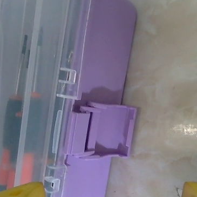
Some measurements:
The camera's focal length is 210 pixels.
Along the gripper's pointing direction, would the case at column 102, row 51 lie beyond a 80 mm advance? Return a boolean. true
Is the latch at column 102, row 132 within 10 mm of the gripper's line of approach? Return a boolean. false
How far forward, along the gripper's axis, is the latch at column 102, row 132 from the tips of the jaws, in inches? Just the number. 3.5
